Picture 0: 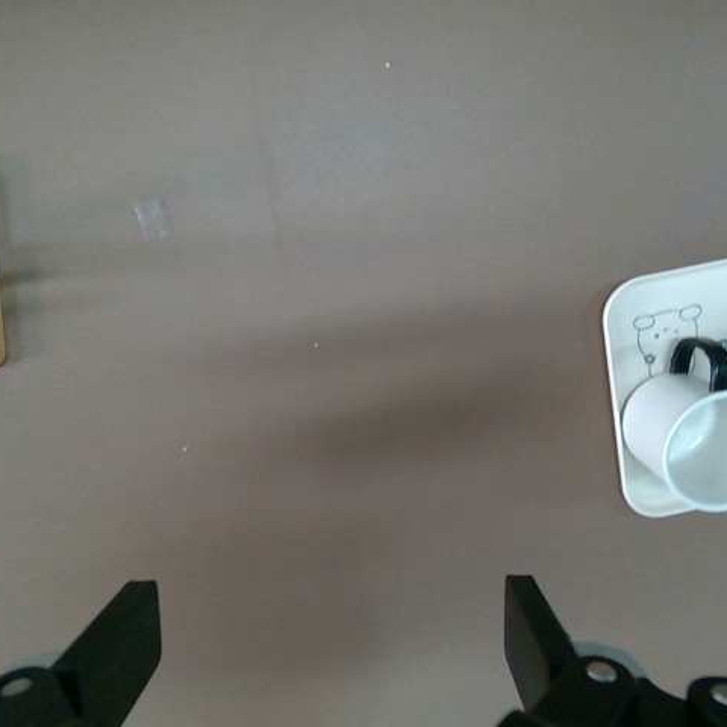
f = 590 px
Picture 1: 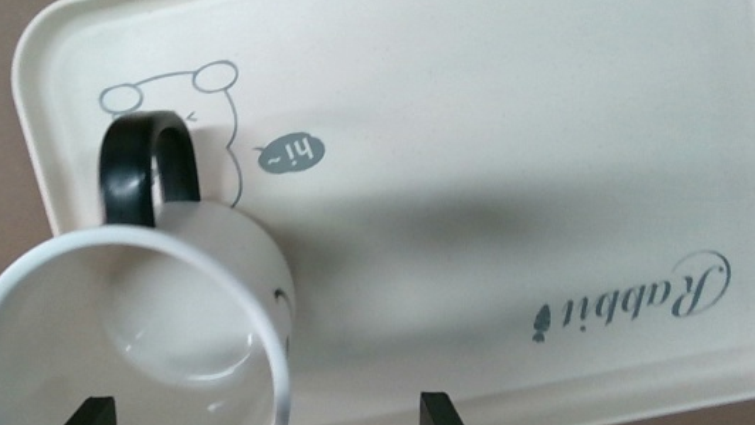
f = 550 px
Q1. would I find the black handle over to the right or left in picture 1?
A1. left

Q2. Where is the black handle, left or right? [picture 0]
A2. right

